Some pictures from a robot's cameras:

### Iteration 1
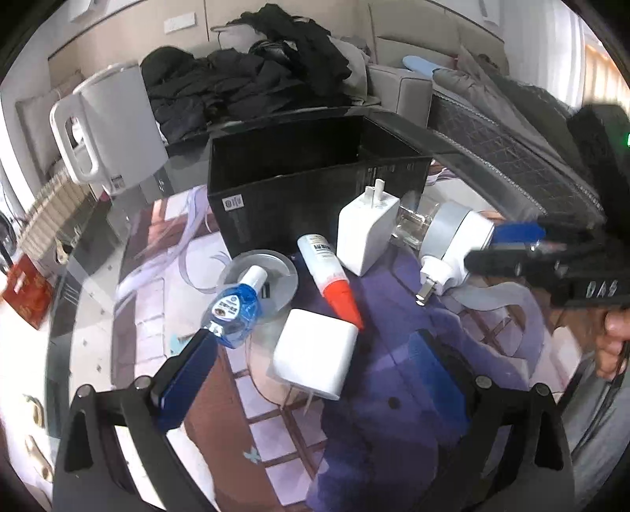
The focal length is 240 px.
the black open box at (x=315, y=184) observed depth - 0.16 metres

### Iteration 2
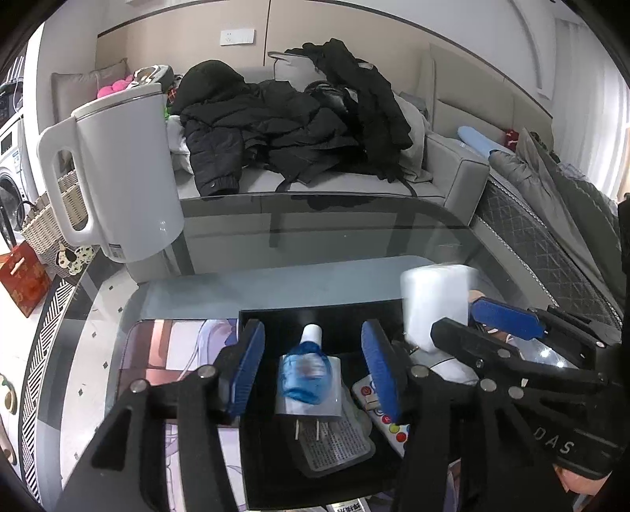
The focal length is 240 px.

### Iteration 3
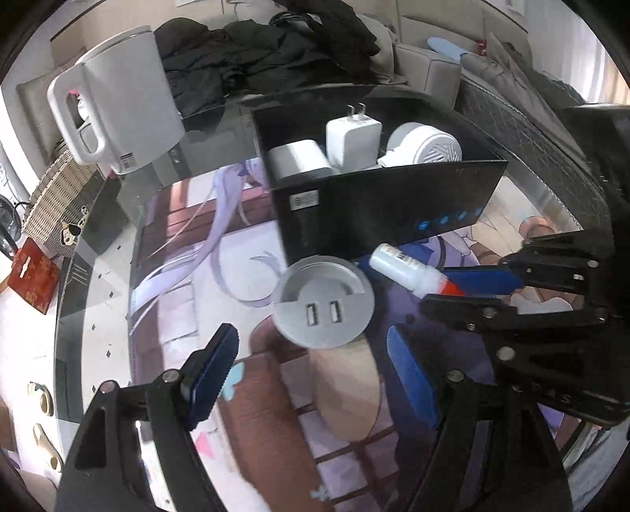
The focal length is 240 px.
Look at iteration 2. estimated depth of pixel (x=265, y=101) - 0.75 metres
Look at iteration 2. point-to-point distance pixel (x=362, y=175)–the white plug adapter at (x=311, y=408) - 0.77 metres
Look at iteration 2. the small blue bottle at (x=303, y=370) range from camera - 0.13 metres
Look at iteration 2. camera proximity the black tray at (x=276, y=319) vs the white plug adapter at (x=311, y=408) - The white plug adapter
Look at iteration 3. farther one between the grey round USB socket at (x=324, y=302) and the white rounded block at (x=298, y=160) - The white rounded block
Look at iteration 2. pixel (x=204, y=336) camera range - 0.20 metres
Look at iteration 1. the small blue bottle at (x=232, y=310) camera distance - 0.13 metres
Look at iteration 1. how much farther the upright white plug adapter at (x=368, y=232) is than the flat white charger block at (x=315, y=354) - 0.03 metres
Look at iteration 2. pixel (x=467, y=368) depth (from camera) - 0.13 metres
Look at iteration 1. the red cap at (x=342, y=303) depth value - 0.15 metres
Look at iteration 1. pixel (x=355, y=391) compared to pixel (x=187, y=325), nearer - Pixel (x=355, y=391)
